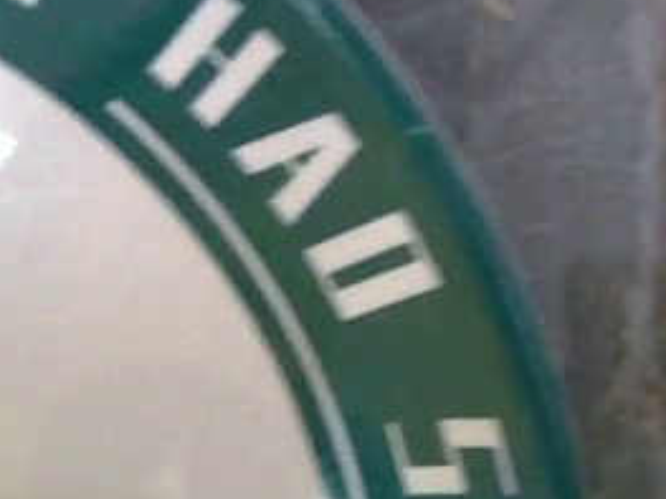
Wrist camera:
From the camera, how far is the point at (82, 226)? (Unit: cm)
Its depth is about 9.3 centimeters.
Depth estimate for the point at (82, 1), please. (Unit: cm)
Roughly 8.5 centimeters from the viewpoint.
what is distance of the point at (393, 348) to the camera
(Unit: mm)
I'd say 92 millimeters.
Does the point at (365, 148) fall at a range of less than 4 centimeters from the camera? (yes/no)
No.
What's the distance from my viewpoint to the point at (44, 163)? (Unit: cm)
Roughly 9.1 centimeters.
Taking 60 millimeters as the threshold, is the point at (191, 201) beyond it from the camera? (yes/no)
Yes.
